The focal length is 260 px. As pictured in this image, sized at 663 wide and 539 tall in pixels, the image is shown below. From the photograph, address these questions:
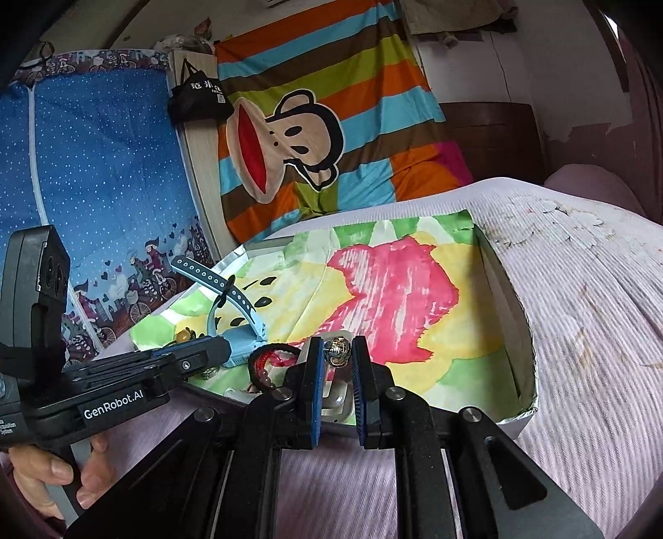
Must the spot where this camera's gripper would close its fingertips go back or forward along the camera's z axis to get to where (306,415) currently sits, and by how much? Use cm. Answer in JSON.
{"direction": "back", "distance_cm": 6.9}

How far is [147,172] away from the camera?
0.778m

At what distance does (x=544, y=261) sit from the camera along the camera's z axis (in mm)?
183

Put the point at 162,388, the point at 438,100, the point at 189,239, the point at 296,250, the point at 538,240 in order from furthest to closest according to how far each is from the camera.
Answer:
the point at 438,100
the point at 189,239
the point at 296,250
the point at 538,240
the point at 162,388

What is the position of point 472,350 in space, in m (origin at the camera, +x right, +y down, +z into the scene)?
(0.099, 0.050, 0.157)

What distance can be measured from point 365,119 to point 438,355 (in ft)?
4.448

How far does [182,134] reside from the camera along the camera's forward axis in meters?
0.983

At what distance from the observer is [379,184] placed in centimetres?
109.3

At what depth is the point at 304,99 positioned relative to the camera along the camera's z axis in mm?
1216

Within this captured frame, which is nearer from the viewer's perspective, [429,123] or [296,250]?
[296,250]

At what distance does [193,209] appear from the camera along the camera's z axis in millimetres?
1078

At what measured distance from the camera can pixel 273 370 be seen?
0.191 metres

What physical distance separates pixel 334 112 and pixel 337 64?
1.131 feet

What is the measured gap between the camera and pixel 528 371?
10.1cm

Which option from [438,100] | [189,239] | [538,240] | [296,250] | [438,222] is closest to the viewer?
[538,240]

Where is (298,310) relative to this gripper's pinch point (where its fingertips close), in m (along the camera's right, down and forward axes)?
(-0.036, -0.005, 0.127)

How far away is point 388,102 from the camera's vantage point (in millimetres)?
1083

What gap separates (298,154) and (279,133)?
0.599 ft

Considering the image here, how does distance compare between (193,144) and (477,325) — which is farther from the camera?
(193,144)

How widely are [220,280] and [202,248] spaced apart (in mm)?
1103

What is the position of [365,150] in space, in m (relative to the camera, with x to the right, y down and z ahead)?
(0.167, -0.658, 1.176)

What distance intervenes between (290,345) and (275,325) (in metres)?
0.049

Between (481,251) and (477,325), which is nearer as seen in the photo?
(477,325)

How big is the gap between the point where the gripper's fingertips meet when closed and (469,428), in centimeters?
8.5

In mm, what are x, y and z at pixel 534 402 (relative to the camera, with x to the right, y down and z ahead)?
(95, 58, 81)

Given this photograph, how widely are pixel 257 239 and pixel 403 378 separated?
1.277m

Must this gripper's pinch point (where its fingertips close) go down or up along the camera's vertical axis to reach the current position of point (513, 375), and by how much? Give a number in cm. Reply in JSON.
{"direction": "down", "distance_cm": 2.3}
